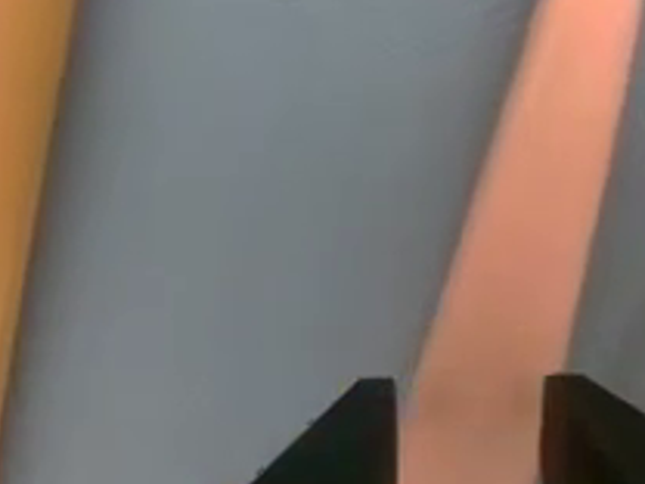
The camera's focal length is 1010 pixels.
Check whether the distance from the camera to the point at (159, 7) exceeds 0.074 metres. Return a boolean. true
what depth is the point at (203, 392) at That's 0.124 metres.
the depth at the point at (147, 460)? Maybe 0.126 metres.
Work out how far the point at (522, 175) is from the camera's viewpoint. The point at (522, 175) sits about 0.109 metres away.
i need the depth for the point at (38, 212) Maybe 0.118 metres.
